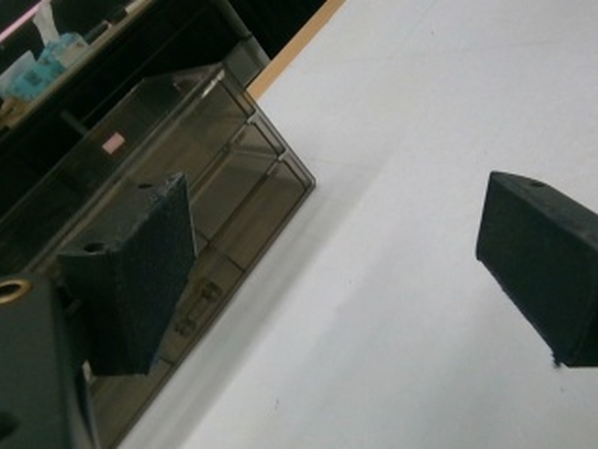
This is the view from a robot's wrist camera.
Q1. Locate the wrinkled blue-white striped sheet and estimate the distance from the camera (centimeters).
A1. No wrinkled blue-white striped sheet in view, so I can't say.

